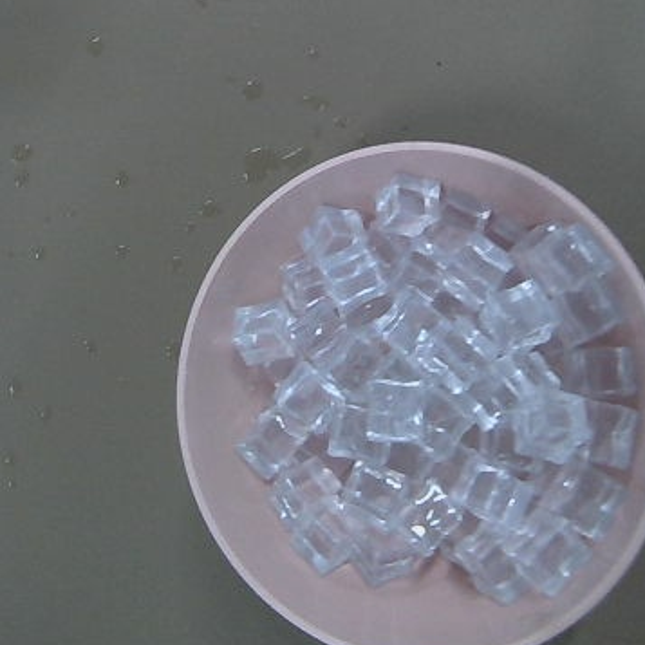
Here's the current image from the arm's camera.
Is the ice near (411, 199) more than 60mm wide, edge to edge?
No
